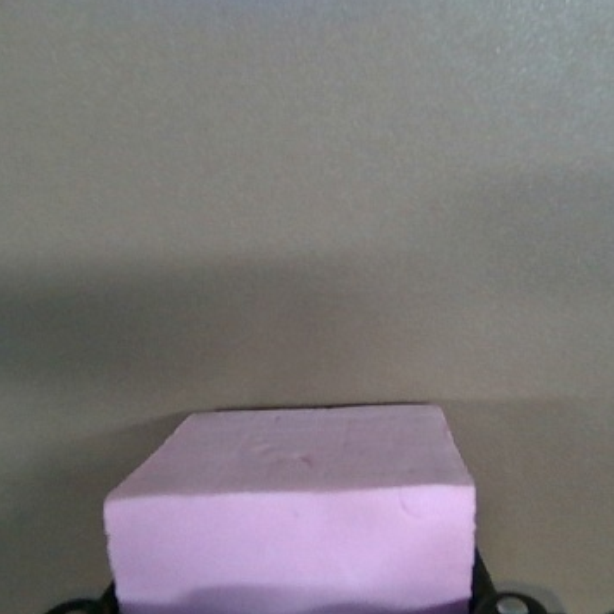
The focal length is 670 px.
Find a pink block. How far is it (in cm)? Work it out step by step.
Location: (292, 547)
Edge pixels: (109, 556), (471, 556)
Size in the image = 471 - 109 = 362 px
True size ≈ 5.9 cm
Depth = focal length * true size / size in the image = 670 * 5.9 / 362 = 10.9 cm
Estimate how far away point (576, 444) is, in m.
0.176
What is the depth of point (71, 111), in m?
0.159
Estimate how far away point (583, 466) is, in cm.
17.7
